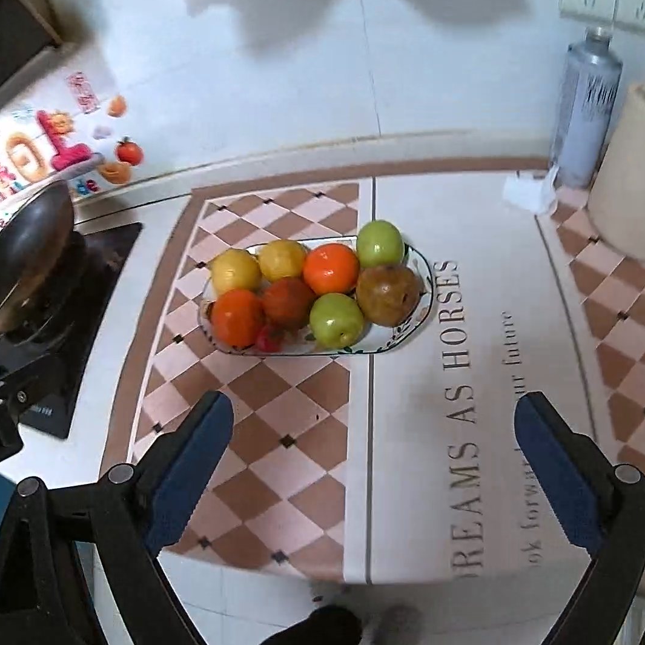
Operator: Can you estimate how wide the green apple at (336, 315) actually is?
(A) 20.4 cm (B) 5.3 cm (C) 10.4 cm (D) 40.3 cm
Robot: B
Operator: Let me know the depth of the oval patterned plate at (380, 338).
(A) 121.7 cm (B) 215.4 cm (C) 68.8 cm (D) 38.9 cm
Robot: D
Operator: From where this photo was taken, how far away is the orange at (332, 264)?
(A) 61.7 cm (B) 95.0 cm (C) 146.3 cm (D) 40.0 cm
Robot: D
